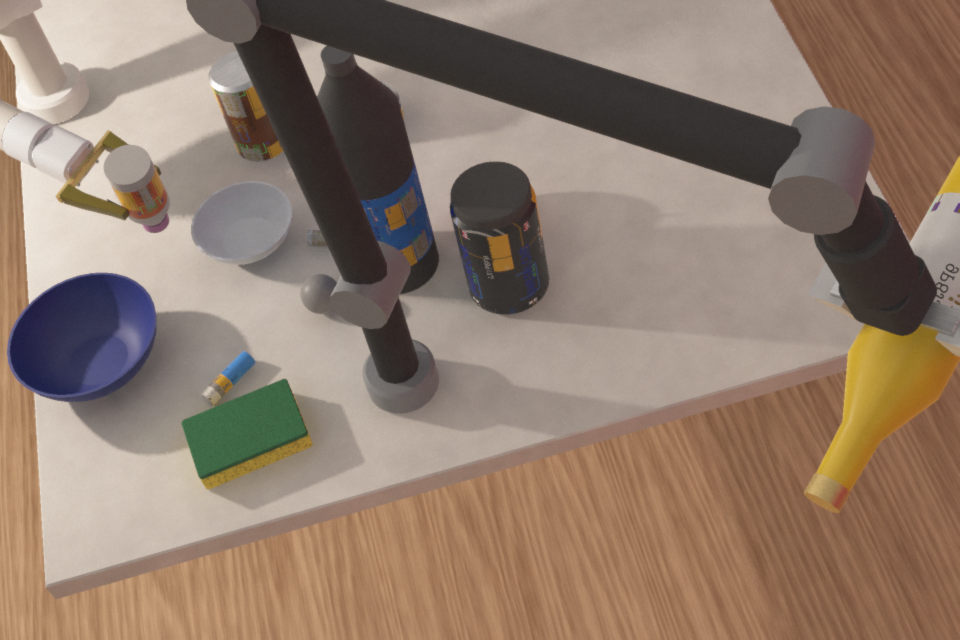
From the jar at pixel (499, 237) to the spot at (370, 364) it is 0.19m.
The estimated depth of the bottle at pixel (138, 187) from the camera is 1.45m.
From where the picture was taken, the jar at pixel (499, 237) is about 1.37m away.
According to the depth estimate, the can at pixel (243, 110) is 1.59m from the camera.
